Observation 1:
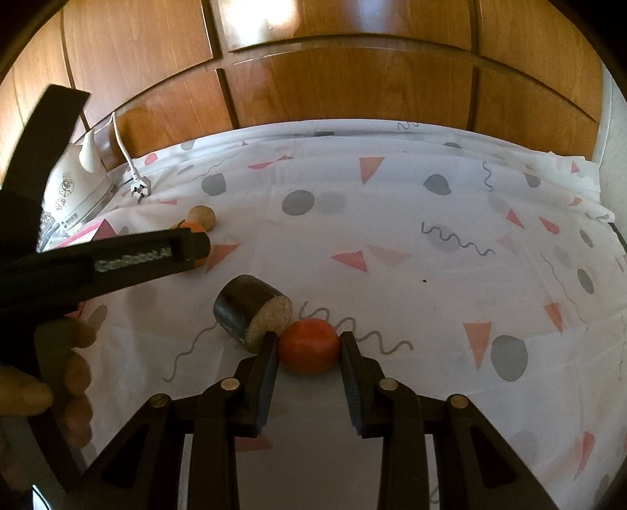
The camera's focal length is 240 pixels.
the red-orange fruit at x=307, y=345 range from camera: 0.104 m
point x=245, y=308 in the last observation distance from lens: 0.111 m
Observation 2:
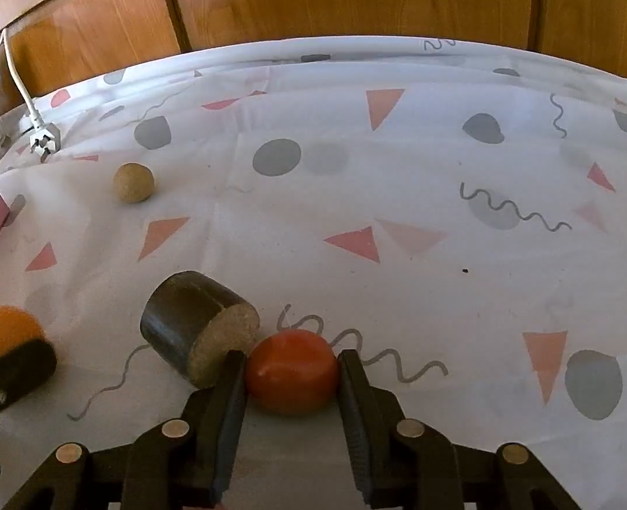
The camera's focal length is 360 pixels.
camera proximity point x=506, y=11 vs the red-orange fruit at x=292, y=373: the red-orange fruit at x=292, y=373
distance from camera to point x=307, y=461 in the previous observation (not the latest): 0.086 m
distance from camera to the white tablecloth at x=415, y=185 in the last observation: 0.186 m
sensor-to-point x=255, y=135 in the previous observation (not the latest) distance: 0.318 m
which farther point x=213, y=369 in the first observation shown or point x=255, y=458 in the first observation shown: point x=213, y=369 in the first observation shown
